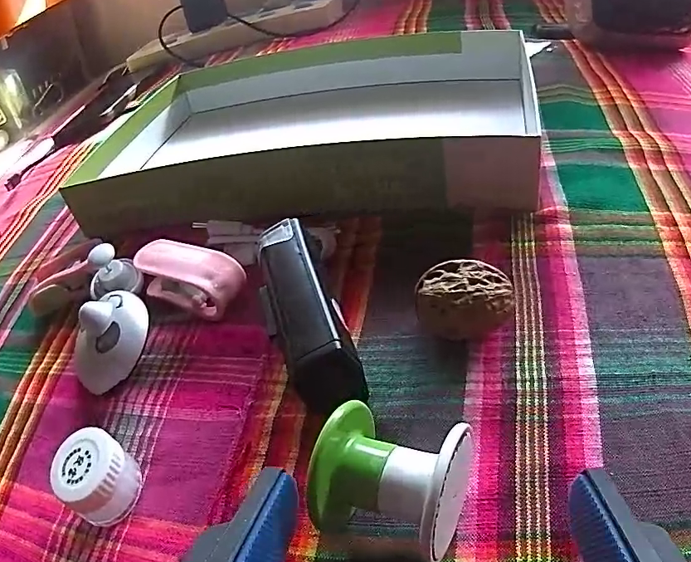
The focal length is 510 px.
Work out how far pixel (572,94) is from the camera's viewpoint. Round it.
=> Roughly 28cm.
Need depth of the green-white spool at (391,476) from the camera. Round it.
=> 10cm, roughly.
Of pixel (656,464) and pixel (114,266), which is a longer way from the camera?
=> Pixel (114,266) is the farther one.
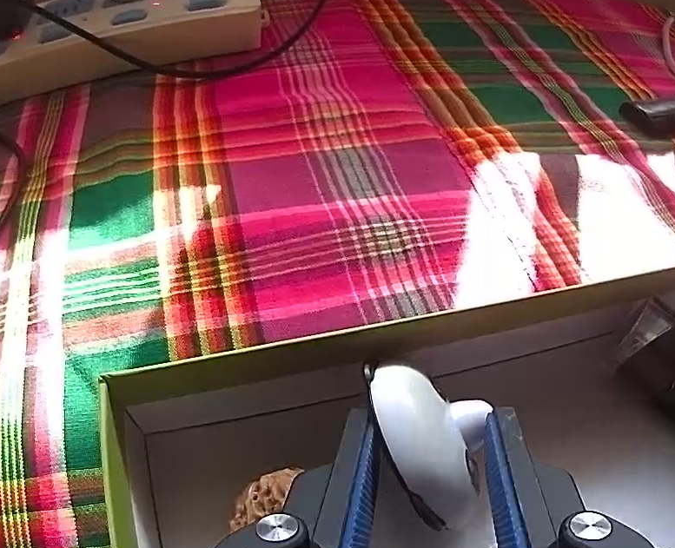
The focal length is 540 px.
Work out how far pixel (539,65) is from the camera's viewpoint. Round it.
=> Roughly 29cm.
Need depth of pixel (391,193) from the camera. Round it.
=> 21cm, roughly.
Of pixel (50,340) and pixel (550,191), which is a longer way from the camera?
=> Pixel (550,191) is the farther one.
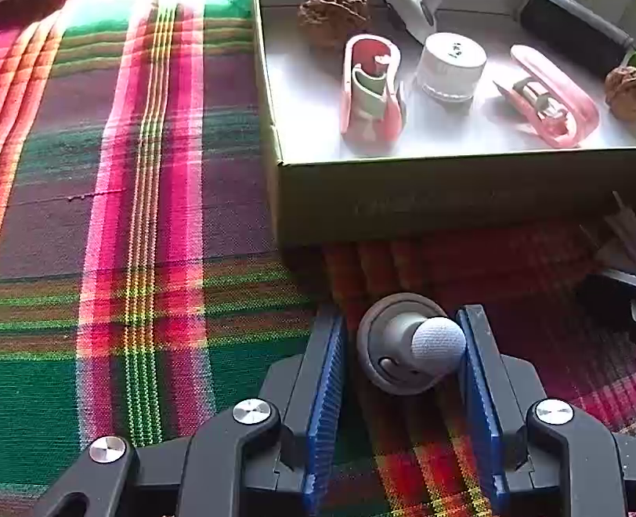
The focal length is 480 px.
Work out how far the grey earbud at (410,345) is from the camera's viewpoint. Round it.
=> Roughly 10cm.
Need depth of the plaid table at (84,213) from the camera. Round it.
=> 15cm, roughly.
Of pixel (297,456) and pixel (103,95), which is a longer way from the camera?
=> Pixel (103,95) is the farther one.
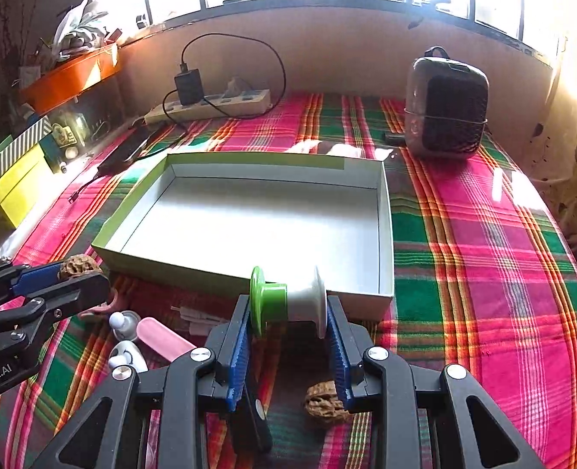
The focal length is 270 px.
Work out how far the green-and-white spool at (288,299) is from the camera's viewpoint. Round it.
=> Roughly 10cm.
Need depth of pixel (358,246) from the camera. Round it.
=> 21cm, roughly.
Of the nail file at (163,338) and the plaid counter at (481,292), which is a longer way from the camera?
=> The plaid counter is the farther one.
